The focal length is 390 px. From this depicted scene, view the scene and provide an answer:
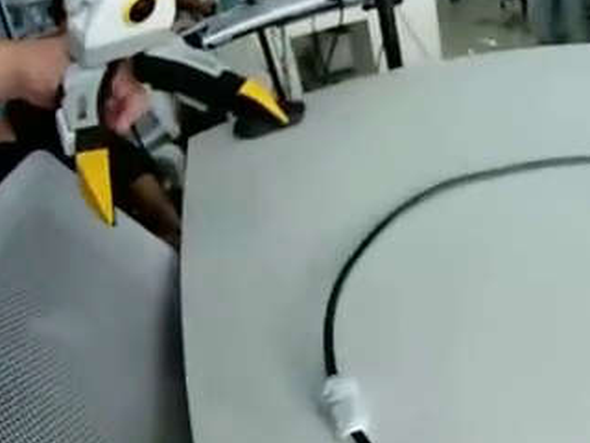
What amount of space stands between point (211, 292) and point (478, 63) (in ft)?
1.825

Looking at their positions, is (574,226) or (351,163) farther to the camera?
(351,163)

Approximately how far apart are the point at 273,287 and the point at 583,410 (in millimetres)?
221

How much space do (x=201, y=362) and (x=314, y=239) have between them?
0.131 metres

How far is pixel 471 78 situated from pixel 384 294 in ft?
1.398

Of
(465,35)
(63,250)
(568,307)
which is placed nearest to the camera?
(568,307)

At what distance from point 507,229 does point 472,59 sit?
460 millimetres

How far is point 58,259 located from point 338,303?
0.217 metres

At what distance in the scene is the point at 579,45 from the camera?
0.605m

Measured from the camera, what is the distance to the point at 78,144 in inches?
8.37

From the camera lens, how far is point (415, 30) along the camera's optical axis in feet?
5.691

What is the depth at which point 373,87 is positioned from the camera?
55.6 centimetres

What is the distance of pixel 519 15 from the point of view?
3445 mm

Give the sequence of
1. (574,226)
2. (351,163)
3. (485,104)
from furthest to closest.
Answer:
(485,104), (351,163), (574,226)

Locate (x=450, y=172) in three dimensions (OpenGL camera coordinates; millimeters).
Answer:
(141, 48, -337)

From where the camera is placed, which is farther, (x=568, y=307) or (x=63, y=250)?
(x=63, y=250)

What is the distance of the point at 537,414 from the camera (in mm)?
152

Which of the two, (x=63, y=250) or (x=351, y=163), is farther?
(x=351, y=163)

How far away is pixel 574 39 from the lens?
2494mm

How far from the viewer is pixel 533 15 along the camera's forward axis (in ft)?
9.134

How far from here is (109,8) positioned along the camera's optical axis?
8.21 inches

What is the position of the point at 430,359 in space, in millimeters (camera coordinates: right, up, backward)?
(75, -77, -200)

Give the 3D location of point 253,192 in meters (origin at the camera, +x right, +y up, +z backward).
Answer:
(-0.043, 0.030, -0.401)
